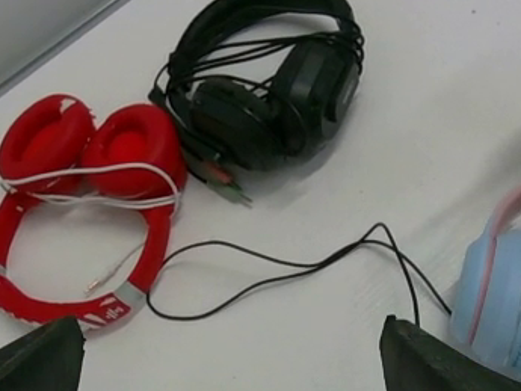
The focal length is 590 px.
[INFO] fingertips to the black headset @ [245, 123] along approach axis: 26.6 cm.
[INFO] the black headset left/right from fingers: Right 0.1 cm.
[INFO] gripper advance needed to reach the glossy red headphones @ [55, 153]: 28.7 cm.
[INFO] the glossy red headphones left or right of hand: Left.
